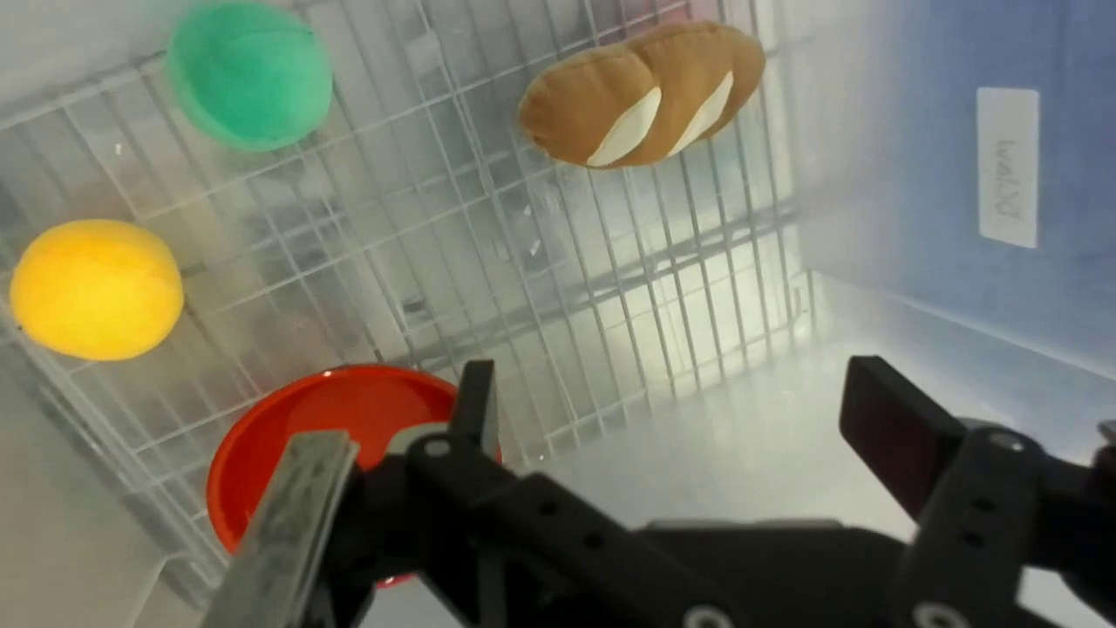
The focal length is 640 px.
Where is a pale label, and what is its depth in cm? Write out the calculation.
Position in the image: (1008, 166)
Edges: (1007, 87), (1007, 243)
Size in the image = 243 - 87 = 156 px
Actual size ≈ 7.0 cm
Depth = focal length × actual size / size in the image = 640 × 7.0 / 156 = 28.7 cm
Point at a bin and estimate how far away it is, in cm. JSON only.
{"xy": [925, 175], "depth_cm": 32.1}
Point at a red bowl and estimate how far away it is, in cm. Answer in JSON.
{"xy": [367, 406], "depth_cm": 38.0}
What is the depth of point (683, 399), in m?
0.48
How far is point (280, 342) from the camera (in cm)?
37.2
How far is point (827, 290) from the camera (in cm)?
44.9
